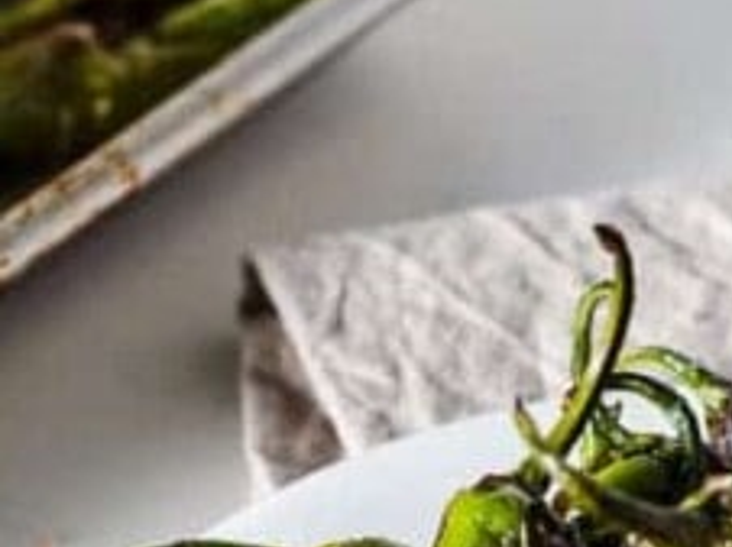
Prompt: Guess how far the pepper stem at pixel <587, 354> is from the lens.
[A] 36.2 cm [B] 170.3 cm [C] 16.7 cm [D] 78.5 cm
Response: D

